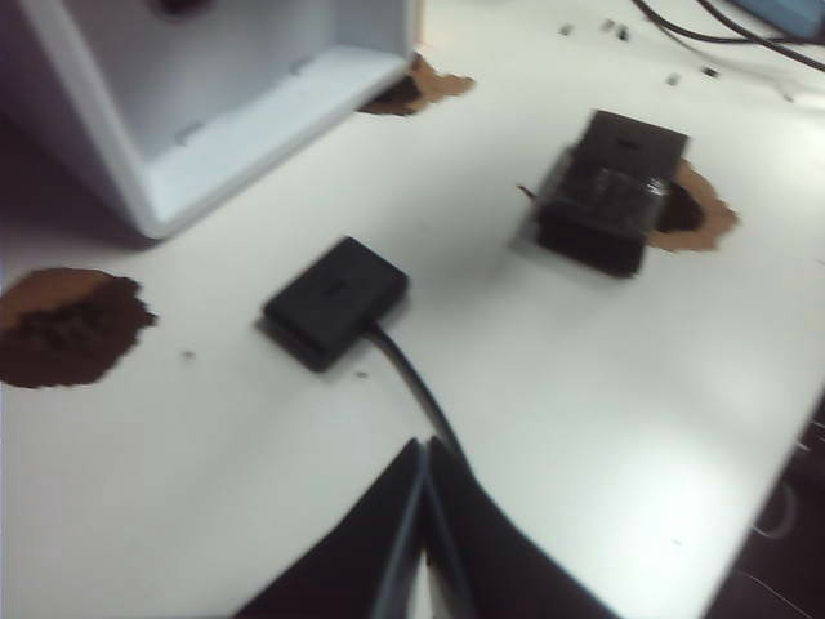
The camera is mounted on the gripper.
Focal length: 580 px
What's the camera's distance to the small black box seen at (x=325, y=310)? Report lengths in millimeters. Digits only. 333
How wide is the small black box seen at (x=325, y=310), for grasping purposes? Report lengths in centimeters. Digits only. 5.1
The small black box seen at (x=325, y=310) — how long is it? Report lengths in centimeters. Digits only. 7.7
